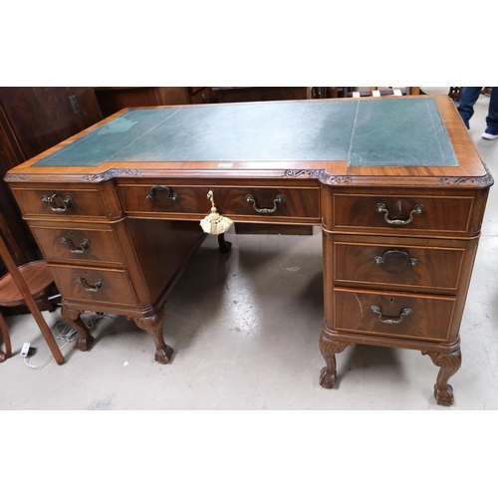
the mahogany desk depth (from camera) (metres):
1.73
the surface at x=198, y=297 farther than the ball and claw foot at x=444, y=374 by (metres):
0.75
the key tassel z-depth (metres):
1.84
